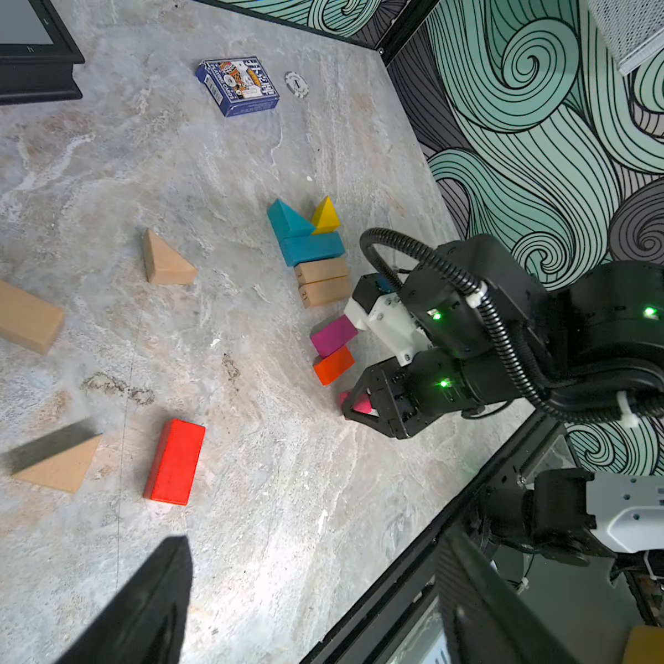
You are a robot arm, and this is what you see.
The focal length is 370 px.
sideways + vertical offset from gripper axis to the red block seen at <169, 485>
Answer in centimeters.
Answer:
11.0 centimeters to the left; 13.6 centimeters down.
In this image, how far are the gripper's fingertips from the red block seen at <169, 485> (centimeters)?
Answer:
22.8 centimeters.
